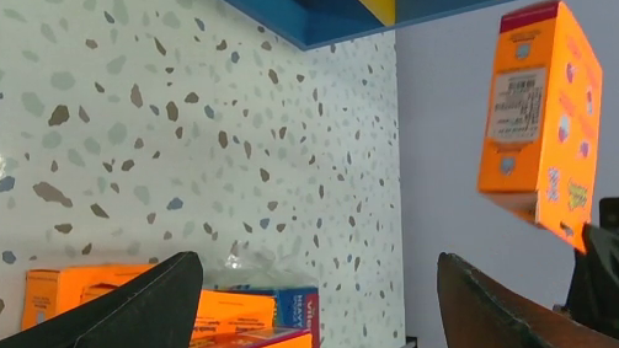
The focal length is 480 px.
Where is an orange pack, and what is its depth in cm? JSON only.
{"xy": [537, 172], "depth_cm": 28.5}
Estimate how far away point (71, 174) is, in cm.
36.5
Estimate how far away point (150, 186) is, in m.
0.428
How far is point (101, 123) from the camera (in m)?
0.390
